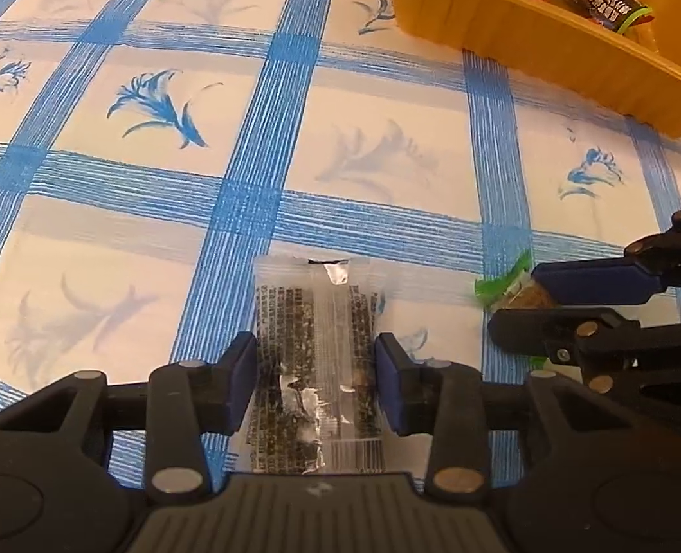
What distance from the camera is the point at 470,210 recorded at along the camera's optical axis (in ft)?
0.706

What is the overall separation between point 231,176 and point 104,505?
171 mm

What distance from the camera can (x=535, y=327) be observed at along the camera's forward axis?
0.160m

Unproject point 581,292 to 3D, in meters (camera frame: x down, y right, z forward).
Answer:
(0.008, 0.094, 0.171)

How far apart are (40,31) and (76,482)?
30.3 centimetres

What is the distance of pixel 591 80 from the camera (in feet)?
0.802

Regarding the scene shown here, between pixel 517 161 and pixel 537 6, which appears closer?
pixel 537 6

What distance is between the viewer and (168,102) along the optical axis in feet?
0.728

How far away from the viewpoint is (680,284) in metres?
0.146

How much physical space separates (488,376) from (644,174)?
171 millimetres

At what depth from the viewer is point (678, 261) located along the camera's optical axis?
0.142 m

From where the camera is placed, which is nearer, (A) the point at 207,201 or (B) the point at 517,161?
(A) the point at 207,201

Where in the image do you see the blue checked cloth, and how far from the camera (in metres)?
(137, 108), 0.218 metres

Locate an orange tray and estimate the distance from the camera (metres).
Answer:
(672, 76), 0.196 metres

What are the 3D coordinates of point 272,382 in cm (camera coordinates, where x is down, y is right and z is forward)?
(3.3, -2.1, 14.6)

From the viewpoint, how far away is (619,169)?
0.242 m

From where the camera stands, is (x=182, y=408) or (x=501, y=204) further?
(x=501, y=204)

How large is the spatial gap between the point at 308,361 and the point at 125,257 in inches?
3.63

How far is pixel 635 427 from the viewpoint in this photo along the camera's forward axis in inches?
2.74
